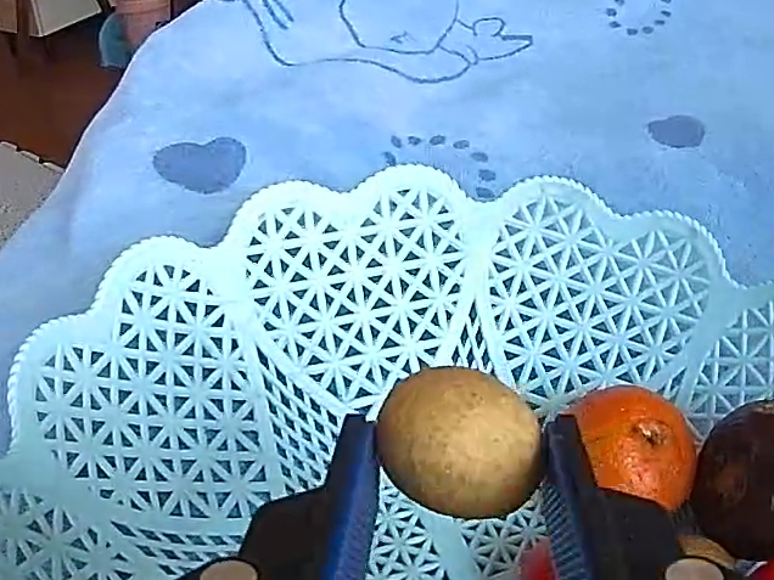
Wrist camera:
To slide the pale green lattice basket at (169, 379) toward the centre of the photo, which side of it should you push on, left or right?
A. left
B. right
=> A
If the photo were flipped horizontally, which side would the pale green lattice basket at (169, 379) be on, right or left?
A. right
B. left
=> A
